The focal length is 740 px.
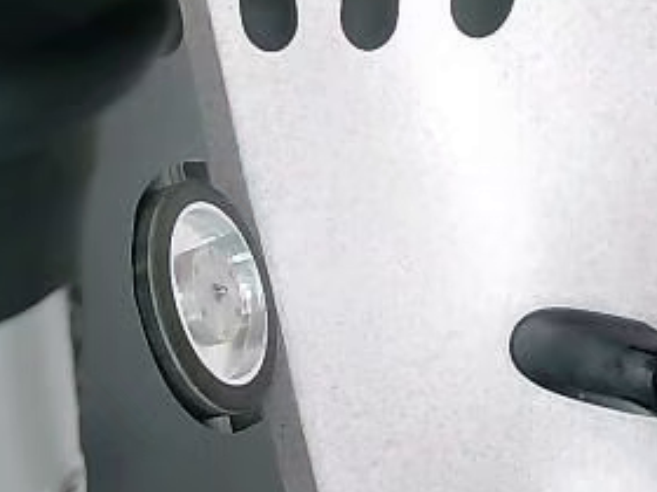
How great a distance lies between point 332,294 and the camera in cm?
63.3

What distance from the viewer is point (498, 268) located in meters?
0.60

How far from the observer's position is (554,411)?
0.58 m

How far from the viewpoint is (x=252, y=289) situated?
614mm

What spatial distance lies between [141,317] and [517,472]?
0.32 meters

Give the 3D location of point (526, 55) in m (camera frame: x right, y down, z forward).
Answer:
(0.156, -0.152, 0.596)

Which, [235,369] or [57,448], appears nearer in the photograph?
[57,448]

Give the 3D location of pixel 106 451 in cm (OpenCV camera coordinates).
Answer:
(-11.8, 10.9, 39.0)

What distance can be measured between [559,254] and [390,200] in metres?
0.14

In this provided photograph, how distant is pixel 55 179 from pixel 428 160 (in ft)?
1.83

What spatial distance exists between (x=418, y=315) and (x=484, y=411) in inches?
3.49

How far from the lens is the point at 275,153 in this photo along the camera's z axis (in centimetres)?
65.3

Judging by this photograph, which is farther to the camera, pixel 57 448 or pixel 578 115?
pixel 578 115

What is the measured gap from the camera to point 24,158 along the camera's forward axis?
0.07m

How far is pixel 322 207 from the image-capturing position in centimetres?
63.8

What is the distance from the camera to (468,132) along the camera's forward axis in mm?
607

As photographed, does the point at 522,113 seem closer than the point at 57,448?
No

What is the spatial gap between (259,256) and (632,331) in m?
0.29

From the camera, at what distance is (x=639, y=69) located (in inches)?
22.62

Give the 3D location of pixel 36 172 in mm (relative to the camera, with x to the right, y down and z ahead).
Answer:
(-27, -7, 67)

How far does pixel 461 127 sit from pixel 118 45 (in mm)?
561
